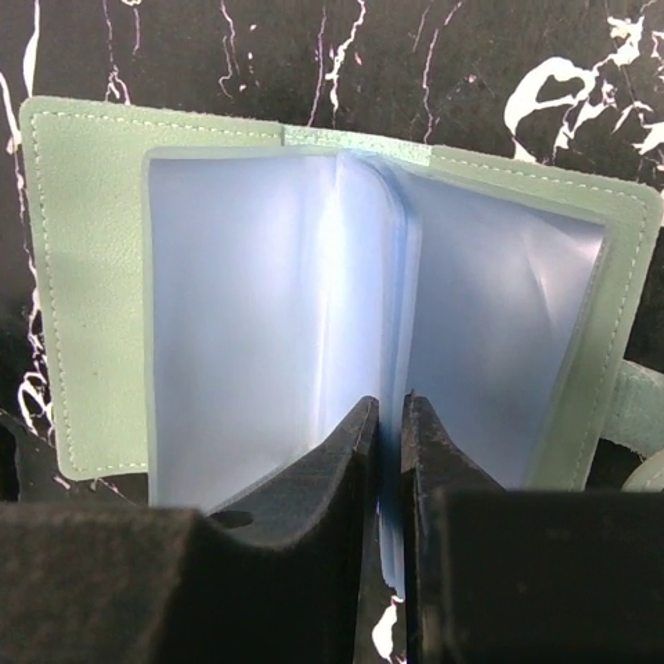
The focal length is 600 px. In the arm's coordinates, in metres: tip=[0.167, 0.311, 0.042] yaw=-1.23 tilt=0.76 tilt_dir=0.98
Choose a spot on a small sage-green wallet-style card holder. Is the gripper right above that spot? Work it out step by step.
Small sage-green wallet-style card holder: at (291, 270)
Going straight down, the gripper lands at: (440, 374)
Offset right in the image ~ -0.031 m
Offset up in the image ~ 0.031 m
Image right, in the arm's axes = (cos(yaw), sin(yaw)) = (cos(-1.23), sin(-1.23)) = (0.334, -0.942)
Image up, in the arm's axes = (-sin(yaw), cos(yaw)) = (0.942, 0.334)
Move = offset right * image right + offset up * image up = -0.031 * (0.334, -0.942) + 0.031 * (0.942, 0.334) = (0.019, 0.040) m
New position = tip + move = (0.167, 0.311) + (0.019, 0.040) = (0.186, 0.351) m
Distance to move = sqrt(0.019**2 + 0.040**2) = 0.044 m
Lined up (within 0.02 m)? 0.044 >= 0.02, so no
